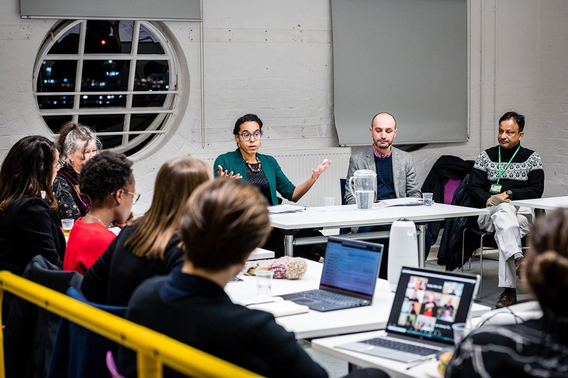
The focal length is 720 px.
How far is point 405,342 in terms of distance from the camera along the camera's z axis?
209 centimetres

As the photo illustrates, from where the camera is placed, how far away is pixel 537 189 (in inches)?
212

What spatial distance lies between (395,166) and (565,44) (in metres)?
2.76

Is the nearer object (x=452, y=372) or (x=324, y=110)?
(x=452, y=372)

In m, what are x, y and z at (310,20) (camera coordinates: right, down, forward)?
(0.23, -1.48, 6.30)

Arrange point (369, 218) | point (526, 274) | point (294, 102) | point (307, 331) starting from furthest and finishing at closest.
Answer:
point (294, 102) → point (369, 218) → point (307, 331) → point (526, 274)

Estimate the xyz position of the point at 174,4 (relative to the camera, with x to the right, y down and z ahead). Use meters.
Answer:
(-0.87, -1.47, 5.73)

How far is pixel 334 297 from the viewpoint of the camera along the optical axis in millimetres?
2598

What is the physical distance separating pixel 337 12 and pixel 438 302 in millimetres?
4643

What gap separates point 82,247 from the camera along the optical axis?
2.74 meters

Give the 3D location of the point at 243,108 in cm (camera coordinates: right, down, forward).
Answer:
(-34, -68, 613)

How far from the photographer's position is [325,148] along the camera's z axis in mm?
6371

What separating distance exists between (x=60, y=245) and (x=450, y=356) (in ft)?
6.65

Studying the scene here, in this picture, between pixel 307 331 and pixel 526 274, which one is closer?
pixel 526 274

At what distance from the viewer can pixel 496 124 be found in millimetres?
7145

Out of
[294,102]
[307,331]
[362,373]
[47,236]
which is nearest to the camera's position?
[362,373]

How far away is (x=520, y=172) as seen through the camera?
541 cm

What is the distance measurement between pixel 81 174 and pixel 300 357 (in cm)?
153

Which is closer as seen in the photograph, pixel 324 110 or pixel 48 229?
pixel 48 229

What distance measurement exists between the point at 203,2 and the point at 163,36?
17.1 inches

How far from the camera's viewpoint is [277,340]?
1564mm

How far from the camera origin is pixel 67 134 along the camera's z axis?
4531 mm

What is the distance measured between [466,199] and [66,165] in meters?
2.92
